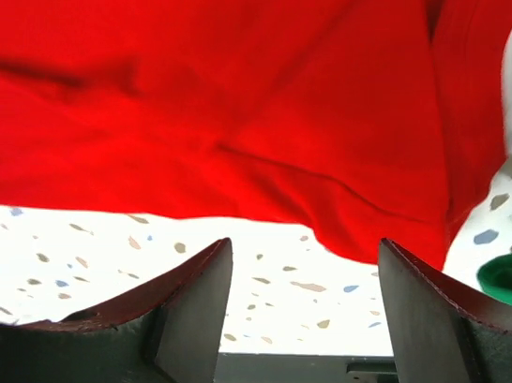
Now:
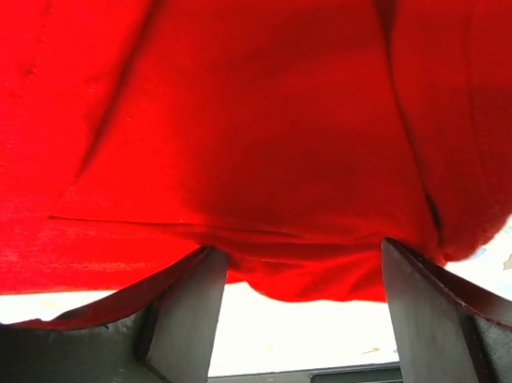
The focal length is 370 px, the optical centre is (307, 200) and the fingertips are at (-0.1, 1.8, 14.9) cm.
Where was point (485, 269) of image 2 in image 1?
[494, 251]
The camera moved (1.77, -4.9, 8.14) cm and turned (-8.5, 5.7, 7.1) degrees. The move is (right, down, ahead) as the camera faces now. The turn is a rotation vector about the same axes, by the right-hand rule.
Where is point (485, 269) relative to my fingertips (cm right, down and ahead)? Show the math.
Same point in image 1: (494, 251)
Lens distortion: small
With the camera's turn undone = (494, 251) rotated by (8.5, -5.7, -7.1) degrees = (450, 175)
Parallax in y = 175 - 269 = -94 px
Pixels from centre = 175 - 200 = -25 px
Depth = (focal length * move down - pixels from centre * move ahead) / parallax = (370 * (-4.9) - (-25) * 8.14) / (-94) = (-1813 - (-203.5)) / (-94) = -1609.5 / (-94) = 17.1 cm
Right of the camera = (x - centre x) * depth / focal length = (485 - 307) * 17.1 / 370 = 8.2 cm
Down from the camera = (y - centre y) * depth / focal length = (269 - 200) * 17.1 / 370 = 3.2 cm
From the fingertips = (right, down, depth) - fingertips = (8.2, 3.2, 17.1) - (-0.1, 1.8, 14.9) = (8.3, 1.4, 2.2) cm
If I closed now, would that point be between the fingertips? no
